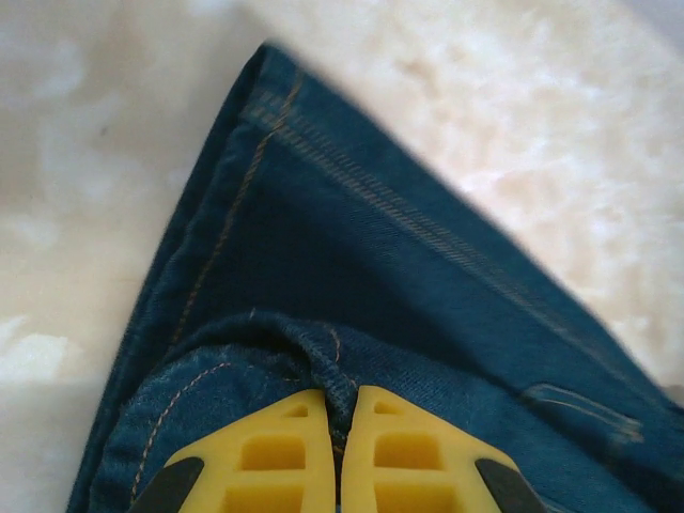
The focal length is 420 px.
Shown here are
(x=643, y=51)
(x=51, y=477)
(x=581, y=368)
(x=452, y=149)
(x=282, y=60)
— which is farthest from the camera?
(x=643, y=51)

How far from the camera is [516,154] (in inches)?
9.30

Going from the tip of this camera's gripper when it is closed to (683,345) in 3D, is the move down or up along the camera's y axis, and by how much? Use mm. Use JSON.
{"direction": "down", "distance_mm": 36}

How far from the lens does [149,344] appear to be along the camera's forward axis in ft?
0.48

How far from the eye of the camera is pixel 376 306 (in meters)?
0.20

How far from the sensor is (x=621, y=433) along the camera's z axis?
0.898 feet

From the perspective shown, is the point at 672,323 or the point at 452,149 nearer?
the point at 452,149

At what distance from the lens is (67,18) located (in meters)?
0.13

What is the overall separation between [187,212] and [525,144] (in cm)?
19.1

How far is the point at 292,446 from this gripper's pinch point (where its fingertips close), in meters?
0.02

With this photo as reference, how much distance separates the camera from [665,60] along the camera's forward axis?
12.36 inches

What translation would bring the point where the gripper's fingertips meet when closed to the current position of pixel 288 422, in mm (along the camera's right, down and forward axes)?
(-9, -5, -18)

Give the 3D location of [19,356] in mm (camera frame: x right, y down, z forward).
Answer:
(-97, 30, 128)

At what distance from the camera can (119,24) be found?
139mm

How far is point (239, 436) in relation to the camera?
2.77 inches

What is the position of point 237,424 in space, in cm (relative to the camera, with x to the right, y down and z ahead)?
(-1.7, 2.9, 7.4)

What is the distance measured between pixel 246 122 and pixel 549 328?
20.6 cm

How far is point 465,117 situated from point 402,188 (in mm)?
59

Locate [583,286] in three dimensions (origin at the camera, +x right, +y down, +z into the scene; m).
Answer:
(0.161, 0.017, 0.271)

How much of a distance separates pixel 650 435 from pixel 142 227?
34.2cm

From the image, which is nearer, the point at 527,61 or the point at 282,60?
the point at 282,60

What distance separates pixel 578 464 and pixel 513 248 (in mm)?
141

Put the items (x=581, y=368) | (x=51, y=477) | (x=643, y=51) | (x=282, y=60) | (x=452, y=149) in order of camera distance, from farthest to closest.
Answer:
(x=643, y=51) → (x=581, y=368) → (x=452, y=149) → (x=282, y=60) → (x=51, y=477)

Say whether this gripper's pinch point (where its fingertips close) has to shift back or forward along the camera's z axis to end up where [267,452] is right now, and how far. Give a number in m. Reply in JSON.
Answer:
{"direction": "back", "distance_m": 0.022}

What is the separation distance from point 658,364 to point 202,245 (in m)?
0.35

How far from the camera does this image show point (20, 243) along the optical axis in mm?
128

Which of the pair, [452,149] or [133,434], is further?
[452,149]
